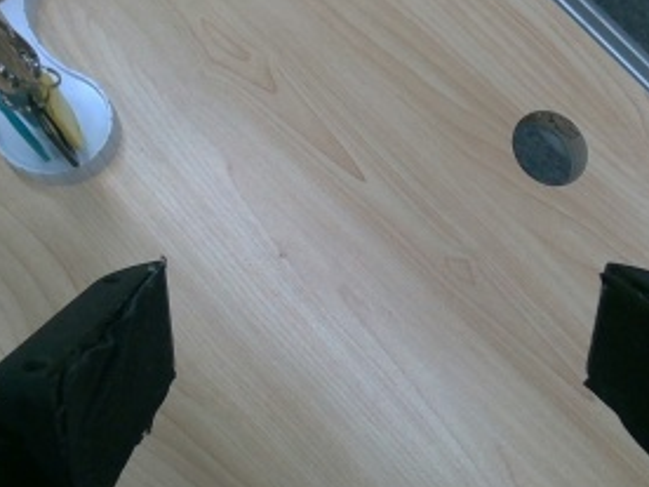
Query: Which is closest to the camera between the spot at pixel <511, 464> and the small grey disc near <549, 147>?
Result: spot at pixel <511, 464>
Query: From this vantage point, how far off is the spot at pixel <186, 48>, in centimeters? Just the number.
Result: 29.1
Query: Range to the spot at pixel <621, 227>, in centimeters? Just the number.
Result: 30.9
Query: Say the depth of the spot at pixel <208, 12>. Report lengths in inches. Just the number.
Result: 11.7
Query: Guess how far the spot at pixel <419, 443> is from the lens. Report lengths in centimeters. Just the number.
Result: 26.2
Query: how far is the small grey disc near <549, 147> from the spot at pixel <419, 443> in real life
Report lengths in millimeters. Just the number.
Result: 194
